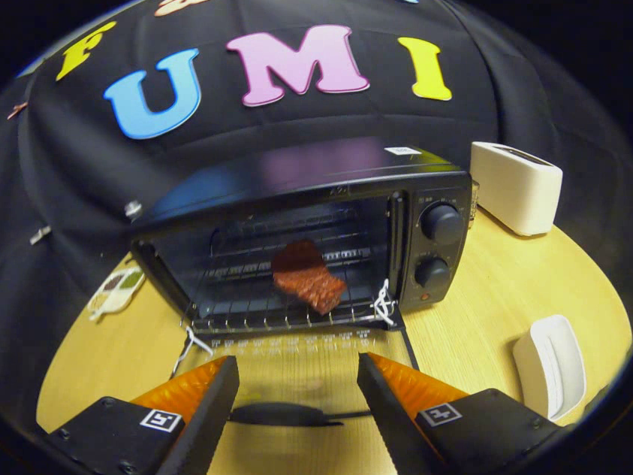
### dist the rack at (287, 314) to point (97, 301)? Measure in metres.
Approximately 0.452 m.

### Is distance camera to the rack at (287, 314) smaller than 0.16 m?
no

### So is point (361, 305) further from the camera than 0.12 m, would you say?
yes

